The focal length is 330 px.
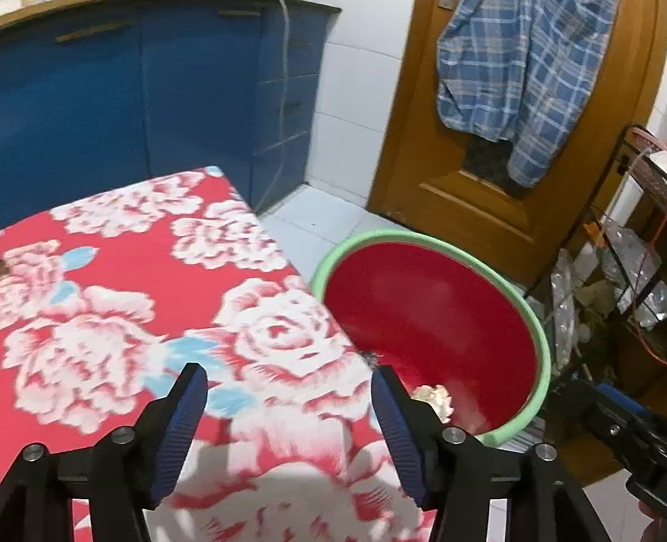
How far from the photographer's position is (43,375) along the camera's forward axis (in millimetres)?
151

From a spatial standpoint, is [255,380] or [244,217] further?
[244,217]

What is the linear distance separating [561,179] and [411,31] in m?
0.687

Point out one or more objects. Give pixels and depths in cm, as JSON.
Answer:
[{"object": "table", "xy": [129, 261], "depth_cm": 24.1}]

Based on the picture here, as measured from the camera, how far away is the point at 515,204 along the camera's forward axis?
104.8 centimetres

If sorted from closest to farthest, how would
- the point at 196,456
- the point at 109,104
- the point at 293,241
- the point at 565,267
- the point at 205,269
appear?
the point at 196,456
the point at 205,269
the point at 109,104
the point at 565,267
the point at 293,241

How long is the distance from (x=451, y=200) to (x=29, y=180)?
1241mm

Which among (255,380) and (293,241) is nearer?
(255,380)

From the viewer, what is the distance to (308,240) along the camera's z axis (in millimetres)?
1161

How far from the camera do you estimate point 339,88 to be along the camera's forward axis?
1.103 metres

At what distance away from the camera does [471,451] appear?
69mm

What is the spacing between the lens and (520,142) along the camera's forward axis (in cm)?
86.1

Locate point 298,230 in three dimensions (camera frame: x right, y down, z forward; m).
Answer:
(-0.125, -0.148, 1.193)

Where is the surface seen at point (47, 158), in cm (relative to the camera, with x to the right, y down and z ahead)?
(-47.3, -20.2, 37.8)

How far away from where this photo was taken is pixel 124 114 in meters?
0.489

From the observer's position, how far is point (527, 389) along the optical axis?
0.869 feet

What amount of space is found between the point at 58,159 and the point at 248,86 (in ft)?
1.802

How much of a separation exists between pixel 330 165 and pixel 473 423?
1.173 m
